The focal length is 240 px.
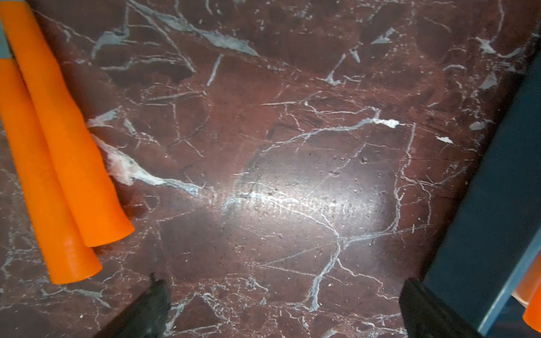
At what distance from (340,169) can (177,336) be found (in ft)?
0.705

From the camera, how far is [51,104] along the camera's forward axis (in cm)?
15.0

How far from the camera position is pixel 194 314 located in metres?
0.232

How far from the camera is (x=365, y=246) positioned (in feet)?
0.704

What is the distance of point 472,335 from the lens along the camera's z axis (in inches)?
2.54

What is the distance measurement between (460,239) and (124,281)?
28.1 centimetres

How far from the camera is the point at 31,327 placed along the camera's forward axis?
228 mm

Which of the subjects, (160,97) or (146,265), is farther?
(146,265)

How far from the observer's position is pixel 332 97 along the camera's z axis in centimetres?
16.6

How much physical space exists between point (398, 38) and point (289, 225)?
15.5cm

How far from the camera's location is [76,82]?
159 millimetres

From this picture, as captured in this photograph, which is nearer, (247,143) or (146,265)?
(247,143)

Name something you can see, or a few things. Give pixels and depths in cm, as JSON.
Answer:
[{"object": "tray", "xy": [518, 171], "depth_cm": 14.5}]

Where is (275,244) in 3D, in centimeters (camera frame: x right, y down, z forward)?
(0.6, 6.1, 20.9)

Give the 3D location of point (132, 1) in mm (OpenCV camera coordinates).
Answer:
(-82, -94, 142)

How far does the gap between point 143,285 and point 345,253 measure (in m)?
0.179

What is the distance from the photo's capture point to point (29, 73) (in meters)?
0.145
